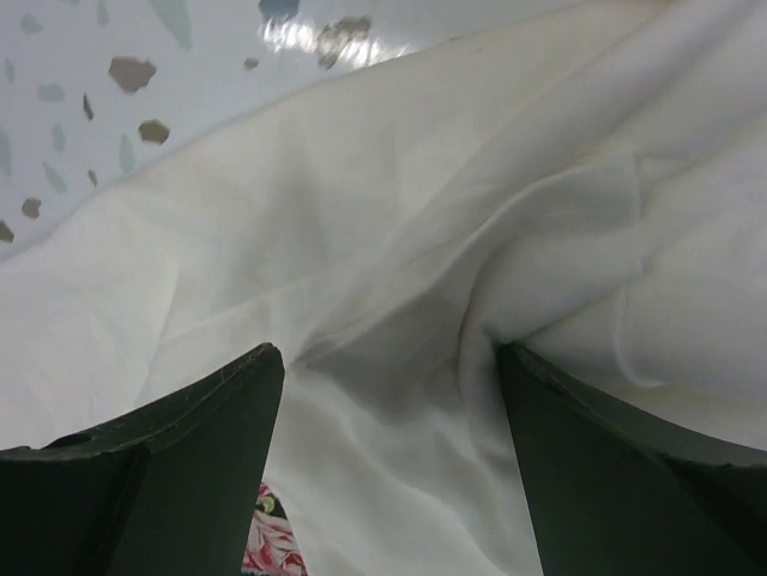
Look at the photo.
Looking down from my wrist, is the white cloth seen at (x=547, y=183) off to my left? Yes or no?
no
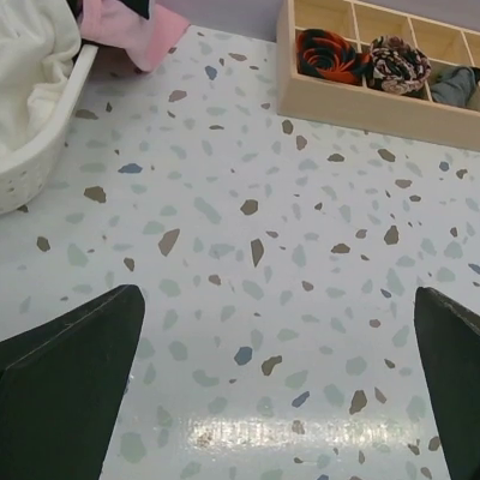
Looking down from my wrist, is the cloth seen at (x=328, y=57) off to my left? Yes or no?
no
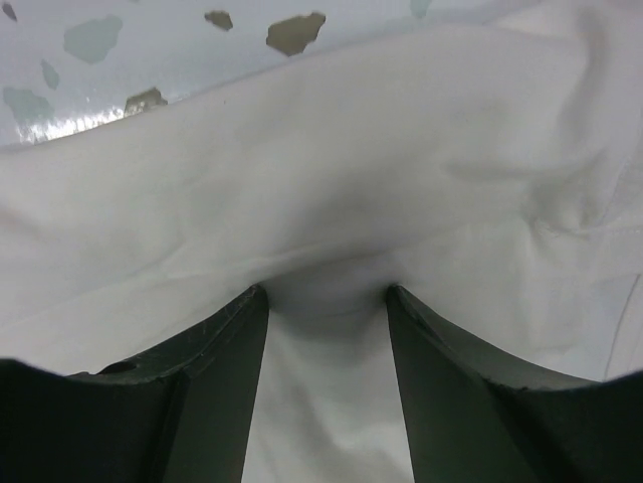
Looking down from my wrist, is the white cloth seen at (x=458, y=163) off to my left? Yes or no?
no
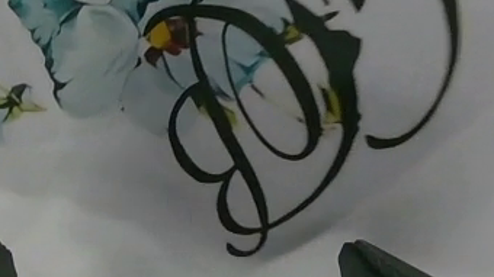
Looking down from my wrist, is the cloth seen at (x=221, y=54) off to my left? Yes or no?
no
